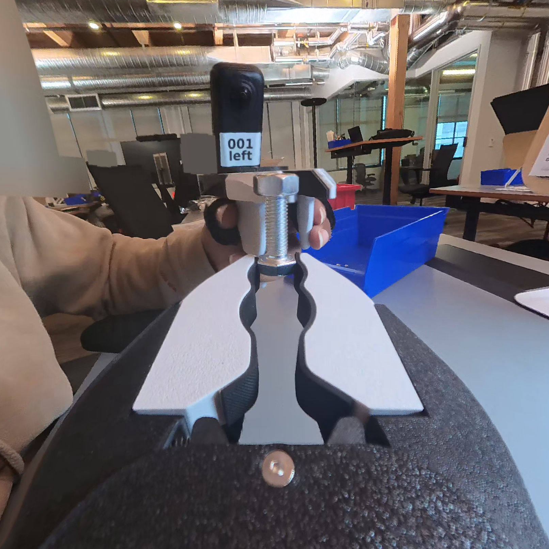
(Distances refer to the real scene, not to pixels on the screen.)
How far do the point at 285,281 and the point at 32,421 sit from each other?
0.387 metres

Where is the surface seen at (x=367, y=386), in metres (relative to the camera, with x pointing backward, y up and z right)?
(-0.068, -0.028, 0.023)

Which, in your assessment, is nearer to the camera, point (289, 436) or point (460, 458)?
point (460, 458)

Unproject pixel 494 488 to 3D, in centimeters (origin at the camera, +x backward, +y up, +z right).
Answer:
(-5.0, -3.9, 4.0)

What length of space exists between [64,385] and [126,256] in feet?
0.485

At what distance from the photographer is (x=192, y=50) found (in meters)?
4.404

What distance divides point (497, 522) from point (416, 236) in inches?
18.97

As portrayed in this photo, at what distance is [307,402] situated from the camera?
76 mm

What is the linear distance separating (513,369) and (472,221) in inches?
97.52

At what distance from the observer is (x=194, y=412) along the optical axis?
0.063m

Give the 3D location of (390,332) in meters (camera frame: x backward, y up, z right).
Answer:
(-0.084, -0.018, 0.036)

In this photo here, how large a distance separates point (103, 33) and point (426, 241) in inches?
231.77

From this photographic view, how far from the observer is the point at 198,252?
0.983 ft

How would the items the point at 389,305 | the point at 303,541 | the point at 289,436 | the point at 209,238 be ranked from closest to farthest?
the point at 303,541 < the point at 289,436 < the point at 209,238 < the point at 389,305

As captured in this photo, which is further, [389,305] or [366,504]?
[389,305]

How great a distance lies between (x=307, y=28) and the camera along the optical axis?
3.950m

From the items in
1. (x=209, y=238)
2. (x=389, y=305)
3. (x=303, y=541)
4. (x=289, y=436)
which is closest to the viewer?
(x=303, y=541)

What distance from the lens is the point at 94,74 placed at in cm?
459.1

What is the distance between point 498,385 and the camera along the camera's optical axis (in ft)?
0.812

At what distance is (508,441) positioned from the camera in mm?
199

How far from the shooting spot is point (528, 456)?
0.615ft

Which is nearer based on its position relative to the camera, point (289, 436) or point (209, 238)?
point (289, 436)

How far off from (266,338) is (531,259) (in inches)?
21.38
